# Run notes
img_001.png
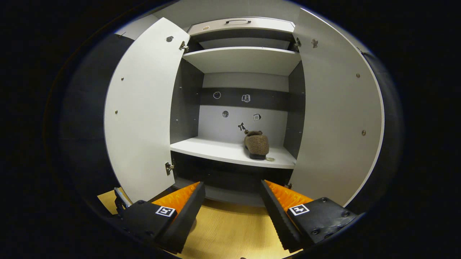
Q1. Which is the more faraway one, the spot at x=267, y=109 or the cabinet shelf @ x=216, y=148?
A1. The spot at x=267, y=109

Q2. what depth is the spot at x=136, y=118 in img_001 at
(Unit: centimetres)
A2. 24.6 centimetres

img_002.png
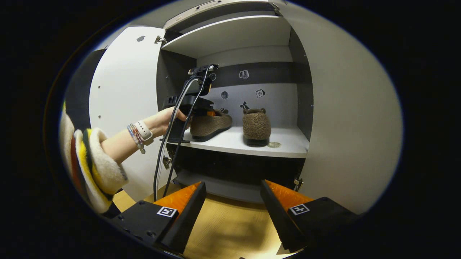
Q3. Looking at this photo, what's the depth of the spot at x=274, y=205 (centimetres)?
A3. 8.1 centimetres

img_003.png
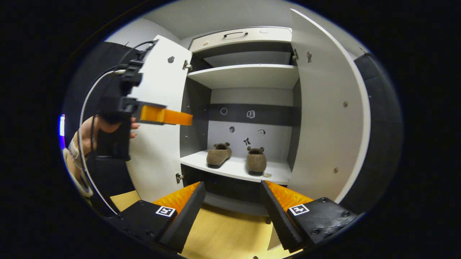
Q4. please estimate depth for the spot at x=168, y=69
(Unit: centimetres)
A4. 34.8 centimetres

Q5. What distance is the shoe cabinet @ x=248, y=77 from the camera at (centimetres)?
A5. 48.8 centimetres

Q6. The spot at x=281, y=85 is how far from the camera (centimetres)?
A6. 52.5 centimetres

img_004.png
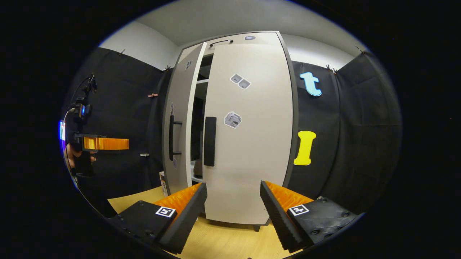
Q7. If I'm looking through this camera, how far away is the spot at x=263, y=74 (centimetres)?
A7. 33.0 centimetres

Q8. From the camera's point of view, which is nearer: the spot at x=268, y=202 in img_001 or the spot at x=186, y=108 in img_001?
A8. The spot at x=268, y=202 in img_001

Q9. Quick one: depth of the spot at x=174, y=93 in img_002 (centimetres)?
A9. 43.7 centimetres

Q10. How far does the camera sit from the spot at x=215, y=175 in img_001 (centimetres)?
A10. 56.6 centimetres

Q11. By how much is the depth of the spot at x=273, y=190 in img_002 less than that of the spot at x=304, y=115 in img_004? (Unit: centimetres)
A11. 71.6 centimetres

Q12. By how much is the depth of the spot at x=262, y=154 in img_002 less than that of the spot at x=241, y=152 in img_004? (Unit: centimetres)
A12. 8.5 centimetres

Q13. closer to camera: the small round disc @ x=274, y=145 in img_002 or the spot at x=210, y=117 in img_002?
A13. The small round disc @ x=274, y=145 in img_002

